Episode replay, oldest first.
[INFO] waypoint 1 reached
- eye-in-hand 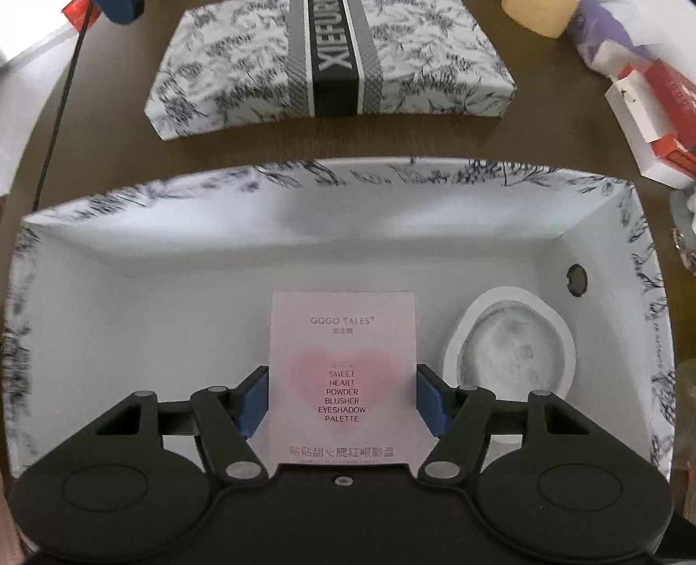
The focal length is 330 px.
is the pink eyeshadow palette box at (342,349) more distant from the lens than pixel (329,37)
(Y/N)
N.

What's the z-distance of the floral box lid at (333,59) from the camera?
191 mm.

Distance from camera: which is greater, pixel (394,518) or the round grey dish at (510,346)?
The round grey dish at (510,346).

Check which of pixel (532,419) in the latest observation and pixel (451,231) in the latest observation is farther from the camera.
Pixel (451,231) in the latest observation.

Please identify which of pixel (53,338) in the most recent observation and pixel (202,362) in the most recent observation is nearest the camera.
Pixel (53,338) in the most recent observation.

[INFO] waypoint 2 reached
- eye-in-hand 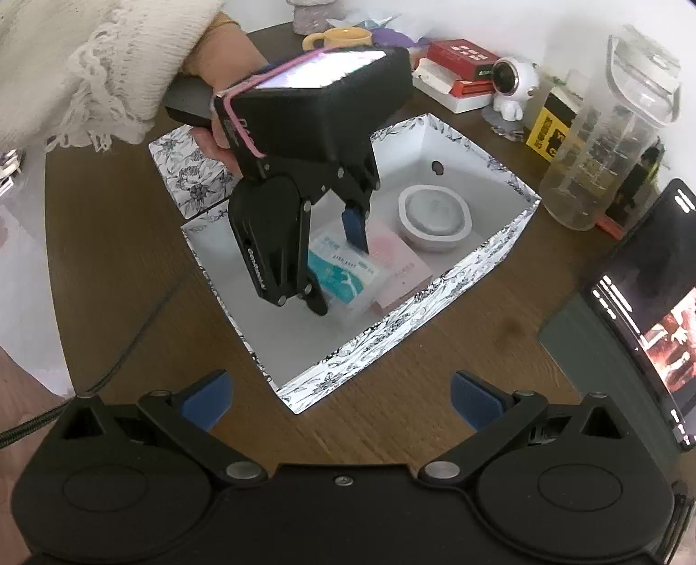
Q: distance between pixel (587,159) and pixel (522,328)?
213 mm.

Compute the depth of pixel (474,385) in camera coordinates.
105 mm.

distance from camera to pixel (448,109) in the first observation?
222 mm.

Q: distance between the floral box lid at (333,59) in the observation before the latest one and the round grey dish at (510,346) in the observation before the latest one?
204 mm.

